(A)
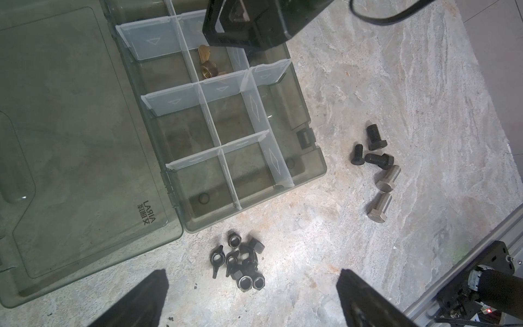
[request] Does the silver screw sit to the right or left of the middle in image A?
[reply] right
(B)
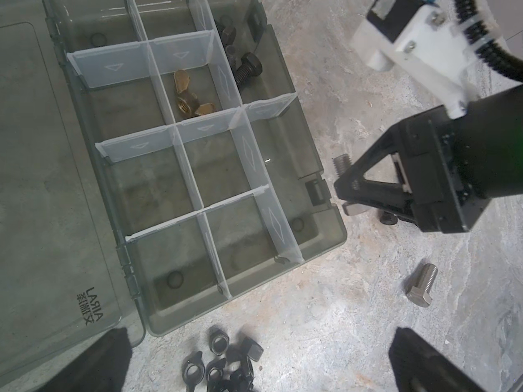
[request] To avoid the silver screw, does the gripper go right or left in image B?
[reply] left
